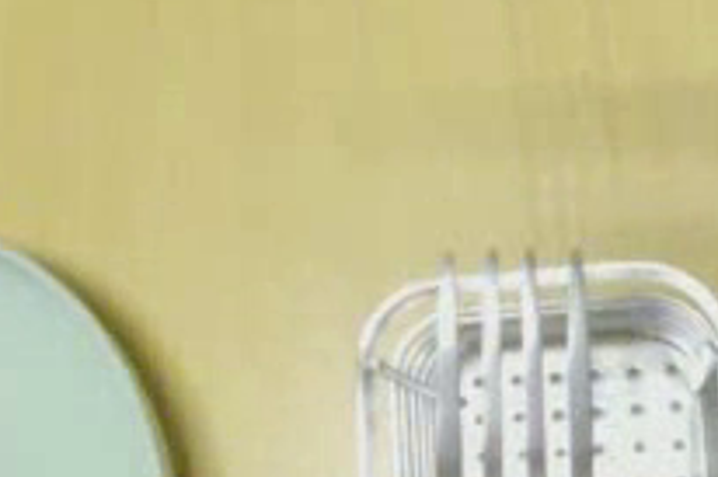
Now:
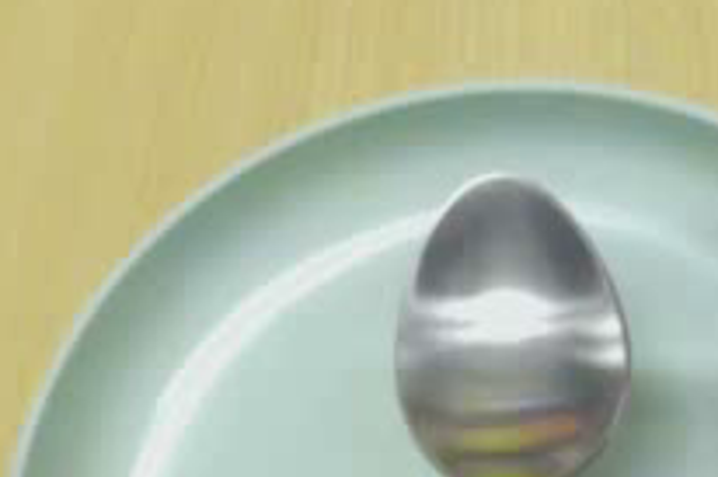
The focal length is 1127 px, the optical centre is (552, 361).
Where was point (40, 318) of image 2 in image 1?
out of view
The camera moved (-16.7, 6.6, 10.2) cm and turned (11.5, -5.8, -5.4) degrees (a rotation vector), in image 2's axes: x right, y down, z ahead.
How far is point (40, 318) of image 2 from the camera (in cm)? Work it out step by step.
Match in image 1: out of view, so can't triangulate
Depth: about 26.3 cm
